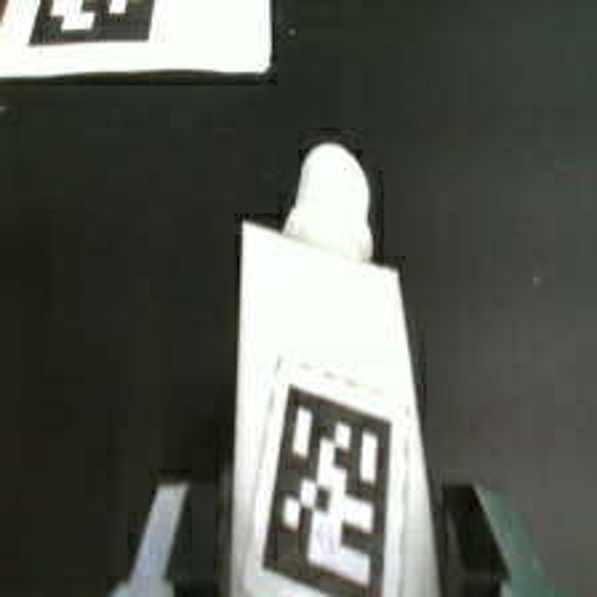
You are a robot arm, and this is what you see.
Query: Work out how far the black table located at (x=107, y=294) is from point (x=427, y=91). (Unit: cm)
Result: 12.5 cm
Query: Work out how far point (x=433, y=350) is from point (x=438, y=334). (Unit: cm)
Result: 0.4 cm
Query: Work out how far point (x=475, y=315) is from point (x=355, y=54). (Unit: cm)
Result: 8.1 cm
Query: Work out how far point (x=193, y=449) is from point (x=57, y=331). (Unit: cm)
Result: 4.7 cm
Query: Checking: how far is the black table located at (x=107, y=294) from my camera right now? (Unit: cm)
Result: 12.9 cm
